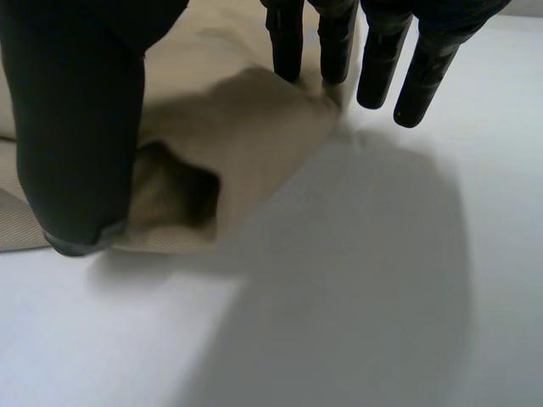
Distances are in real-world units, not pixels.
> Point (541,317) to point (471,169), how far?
11.4 cm
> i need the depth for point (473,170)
25.5 cm
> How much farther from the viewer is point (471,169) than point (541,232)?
3.6 cm
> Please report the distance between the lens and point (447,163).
26.1 cm
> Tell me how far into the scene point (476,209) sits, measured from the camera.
23.4 cm
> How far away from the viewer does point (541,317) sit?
18.7 cm
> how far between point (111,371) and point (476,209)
25.2 cm
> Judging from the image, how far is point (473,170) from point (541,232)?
6.1 cm
